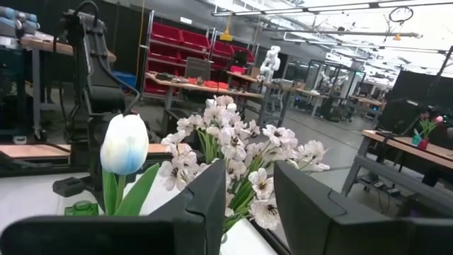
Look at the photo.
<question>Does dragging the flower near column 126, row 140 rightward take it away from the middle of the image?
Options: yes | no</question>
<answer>no</answer>
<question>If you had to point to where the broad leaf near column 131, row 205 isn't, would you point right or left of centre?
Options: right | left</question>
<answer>right</answer>
